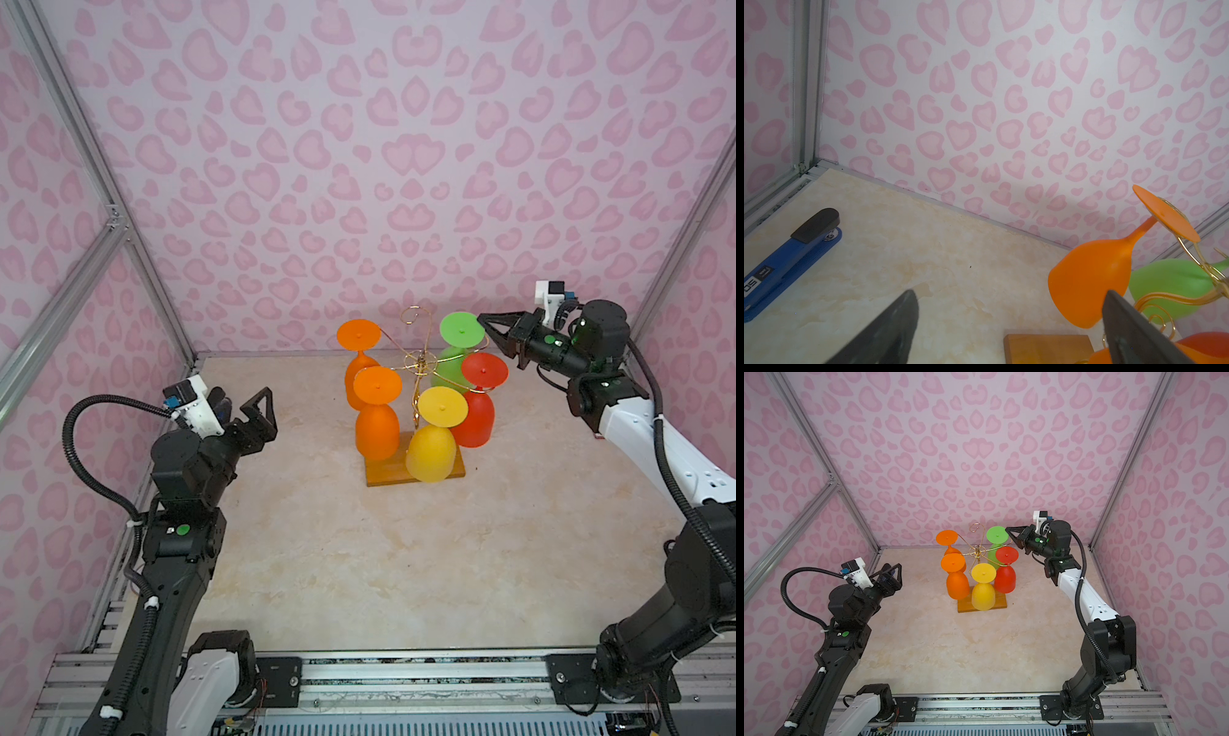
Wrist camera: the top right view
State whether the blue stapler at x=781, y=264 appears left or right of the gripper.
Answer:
left
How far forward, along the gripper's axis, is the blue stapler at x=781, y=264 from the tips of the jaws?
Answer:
13.8 centimeters
